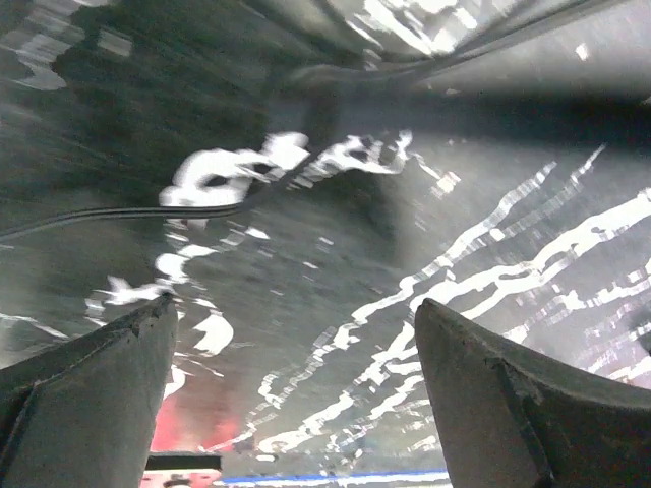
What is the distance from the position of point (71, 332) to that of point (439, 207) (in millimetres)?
131

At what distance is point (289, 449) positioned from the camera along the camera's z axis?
0.995 feet

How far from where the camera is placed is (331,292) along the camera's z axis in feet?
0.527

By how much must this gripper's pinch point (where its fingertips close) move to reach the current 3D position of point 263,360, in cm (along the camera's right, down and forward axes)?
(-1.6, 3.2, 4.3)

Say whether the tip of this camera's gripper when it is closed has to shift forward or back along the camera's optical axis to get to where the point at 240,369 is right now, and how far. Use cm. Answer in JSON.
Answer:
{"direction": "forward", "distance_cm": 4.5}

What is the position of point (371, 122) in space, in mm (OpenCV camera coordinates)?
(11, -29, 107)

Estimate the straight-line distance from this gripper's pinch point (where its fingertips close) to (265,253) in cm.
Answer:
2.2

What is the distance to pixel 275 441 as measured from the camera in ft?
0.930

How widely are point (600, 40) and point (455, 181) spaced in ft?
0.152

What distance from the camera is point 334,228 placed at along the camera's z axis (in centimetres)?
13.4

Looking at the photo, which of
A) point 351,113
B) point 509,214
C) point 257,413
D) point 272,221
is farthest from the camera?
point 257,413

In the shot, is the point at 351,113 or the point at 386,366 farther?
the point at 386,366

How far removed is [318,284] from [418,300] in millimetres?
46

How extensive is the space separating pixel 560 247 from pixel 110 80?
160 millimetres

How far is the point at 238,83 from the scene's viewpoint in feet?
0.303

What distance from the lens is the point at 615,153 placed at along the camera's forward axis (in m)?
0.135

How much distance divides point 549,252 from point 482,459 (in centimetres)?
10.1

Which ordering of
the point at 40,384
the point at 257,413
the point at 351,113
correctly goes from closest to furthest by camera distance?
the point at 40,384 < the point at 351,113 < the point at 257,413

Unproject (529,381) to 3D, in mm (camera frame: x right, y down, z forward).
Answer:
(35, 24, 78)

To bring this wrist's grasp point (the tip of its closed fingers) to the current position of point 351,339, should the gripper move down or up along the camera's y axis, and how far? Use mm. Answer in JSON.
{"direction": "down", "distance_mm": 22}

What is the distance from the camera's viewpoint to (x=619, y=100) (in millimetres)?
119

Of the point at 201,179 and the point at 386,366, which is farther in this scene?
the point at 386,366

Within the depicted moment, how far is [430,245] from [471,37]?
0.072 metres

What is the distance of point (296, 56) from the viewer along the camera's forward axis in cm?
9.1

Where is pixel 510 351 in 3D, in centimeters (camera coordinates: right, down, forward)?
(4.0, 2.3, 9.7)

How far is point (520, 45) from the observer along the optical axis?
0.100m

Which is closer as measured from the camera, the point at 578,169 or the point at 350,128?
the point at 350,128
